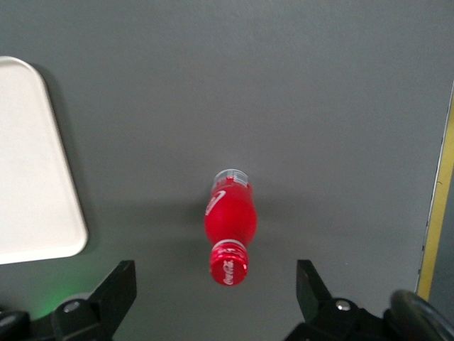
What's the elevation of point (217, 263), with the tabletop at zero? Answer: Its height is 0.183 m.
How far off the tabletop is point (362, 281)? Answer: Its height is 0.000 m.
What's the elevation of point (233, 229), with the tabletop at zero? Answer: It's 0.144 m up.
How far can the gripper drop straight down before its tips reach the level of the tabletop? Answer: The drop is 0.214 m.
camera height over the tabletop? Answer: The camera is at 0.350 m.
